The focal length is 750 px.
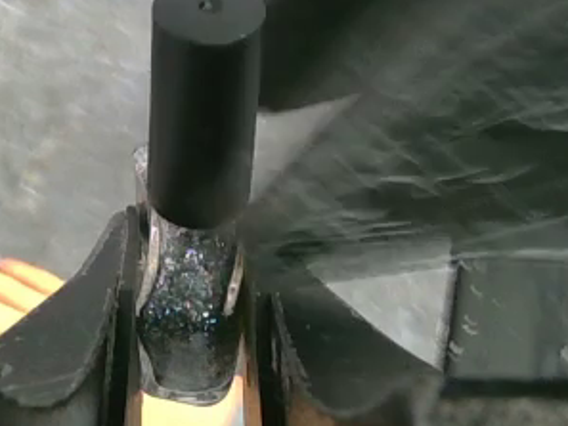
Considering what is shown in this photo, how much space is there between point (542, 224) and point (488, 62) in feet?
0.094

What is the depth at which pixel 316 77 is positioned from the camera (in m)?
0.121

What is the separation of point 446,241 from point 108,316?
1.71 inches

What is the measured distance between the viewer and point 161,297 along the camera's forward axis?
0.113 metres

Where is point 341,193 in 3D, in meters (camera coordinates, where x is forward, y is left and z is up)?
(0.091, -0.007, 0.002)

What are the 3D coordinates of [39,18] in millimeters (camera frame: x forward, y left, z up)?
(491, 168, 133)

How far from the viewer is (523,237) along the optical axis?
0.096m

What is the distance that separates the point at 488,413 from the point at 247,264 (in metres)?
0.081

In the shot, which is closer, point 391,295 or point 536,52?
point 536,52

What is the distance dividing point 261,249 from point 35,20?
43.1 cm

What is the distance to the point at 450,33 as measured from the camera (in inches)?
2.85

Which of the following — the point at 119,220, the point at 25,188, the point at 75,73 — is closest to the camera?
the point at 119,220

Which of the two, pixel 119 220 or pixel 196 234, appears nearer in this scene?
pixel 196 234

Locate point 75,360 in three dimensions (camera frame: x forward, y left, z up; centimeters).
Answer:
(7.8, 2.2, -1.5)

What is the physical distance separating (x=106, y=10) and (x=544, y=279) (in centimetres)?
33.3

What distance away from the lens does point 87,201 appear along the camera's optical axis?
1.402 feet

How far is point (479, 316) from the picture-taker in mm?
440

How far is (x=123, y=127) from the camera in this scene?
0.459 meters

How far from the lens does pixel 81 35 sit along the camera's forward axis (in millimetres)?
490

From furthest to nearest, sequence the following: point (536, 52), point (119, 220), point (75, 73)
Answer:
point (75, 73), point (119, 220), point (536, 52)

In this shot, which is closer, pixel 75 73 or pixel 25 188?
pixel 25 188

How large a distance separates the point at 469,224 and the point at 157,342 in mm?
51

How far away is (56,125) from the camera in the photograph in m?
0.449
